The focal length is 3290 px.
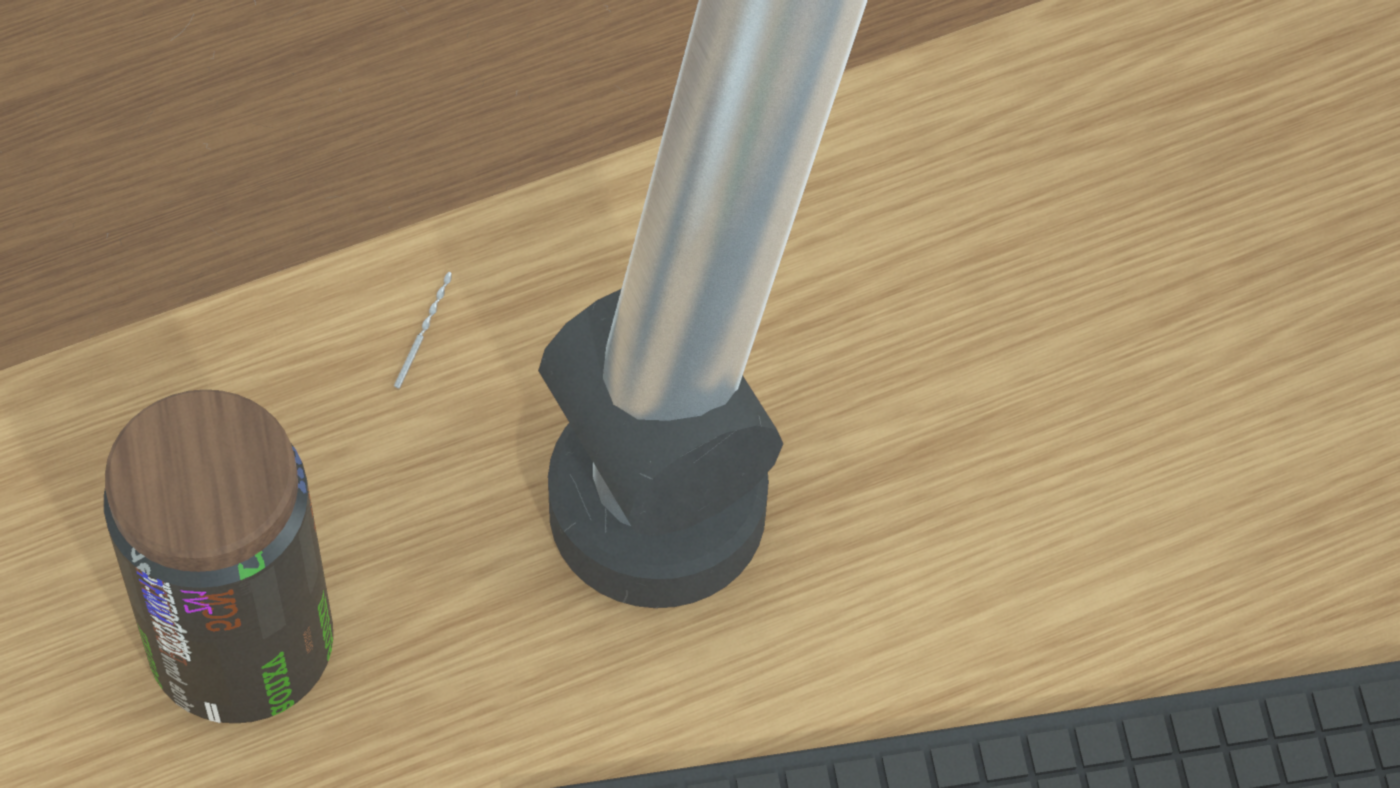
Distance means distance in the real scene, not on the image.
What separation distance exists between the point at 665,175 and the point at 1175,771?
0.33 metres

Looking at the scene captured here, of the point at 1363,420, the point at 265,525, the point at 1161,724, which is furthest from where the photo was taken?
the point at 1363,420

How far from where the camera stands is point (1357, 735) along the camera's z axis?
50.07 inches

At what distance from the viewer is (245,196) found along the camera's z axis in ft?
8.15

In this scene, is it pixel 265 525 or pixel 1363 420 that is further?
pixel 1363 420

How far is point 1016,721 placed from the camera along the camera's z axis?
1275 millimetres

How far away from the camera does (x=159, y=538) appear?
115.4cm

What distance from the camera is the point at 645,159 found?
1411 mm

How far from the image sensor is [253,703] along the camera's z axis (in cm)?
126.1

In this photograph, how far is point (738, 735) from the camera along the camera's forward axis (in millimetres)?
1284

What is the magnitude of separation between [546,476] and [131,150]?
4.069 feet

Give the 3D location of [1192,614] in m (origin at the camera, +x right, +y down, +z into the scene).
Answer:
(0.197, 0.088, 1.314)

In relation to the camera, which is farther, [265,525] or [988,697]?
[988,697]

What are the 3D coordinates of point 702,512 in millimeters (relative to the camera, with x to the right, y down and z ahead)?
(1, 45, 1257)

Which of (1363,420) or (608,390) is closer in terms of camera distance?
(608,390)

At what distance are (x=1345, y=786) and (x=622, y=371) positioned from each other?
324 mm

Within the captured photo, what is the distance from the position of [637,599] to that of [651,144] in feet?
0.72

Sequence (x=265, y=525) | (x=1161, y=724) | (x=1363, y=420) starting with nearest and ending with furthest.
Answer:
1. (x=265, y=525)
2. (x=1161, y=724)
3. (x=1363, y=420)

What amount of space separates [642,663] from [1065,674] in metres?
0.17

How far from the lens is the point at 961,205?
1.40m

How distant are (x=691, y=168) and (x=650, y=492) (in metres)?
0.17

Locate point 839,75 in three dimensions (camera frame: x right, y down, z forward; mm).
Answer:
(45, -103, 1067)

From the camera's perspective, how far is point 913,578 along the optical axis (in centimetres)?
131.8
